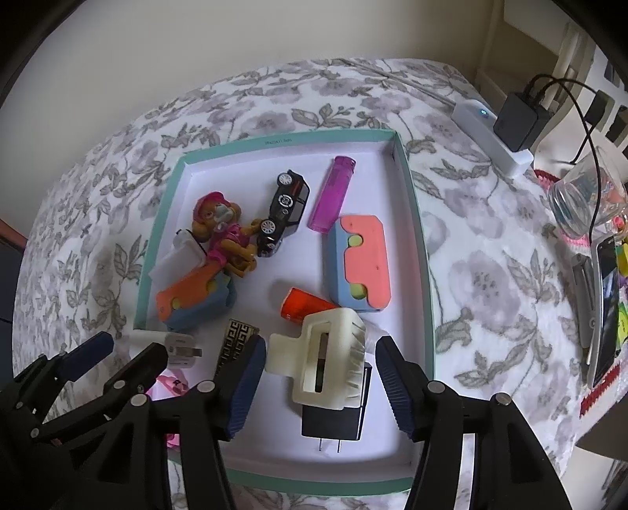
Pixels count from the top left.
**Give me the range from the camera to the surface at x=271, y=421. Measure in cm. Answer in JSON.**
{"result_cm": 15.4}

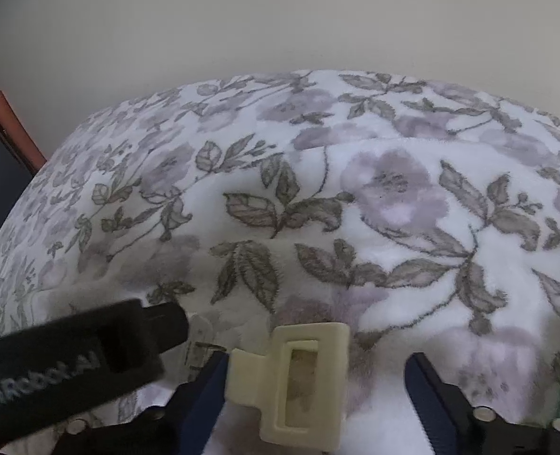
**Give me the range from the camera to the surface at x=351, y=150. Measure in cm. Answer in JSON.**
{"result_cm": 20.1}

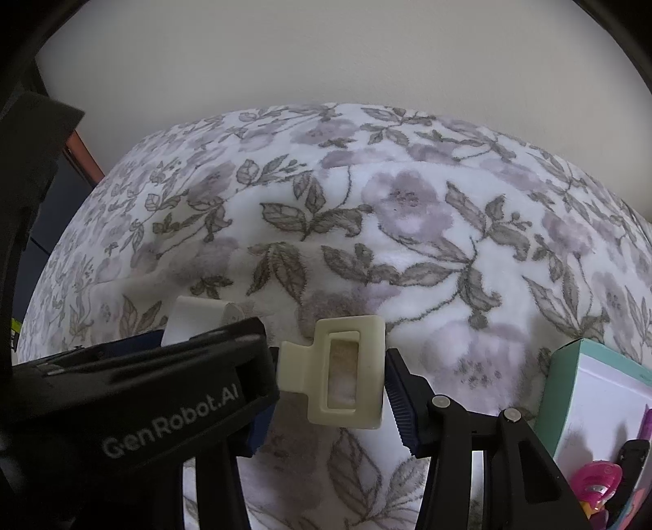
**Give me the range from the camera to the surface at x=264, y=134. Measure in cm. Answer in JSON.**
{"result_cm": 26.7}

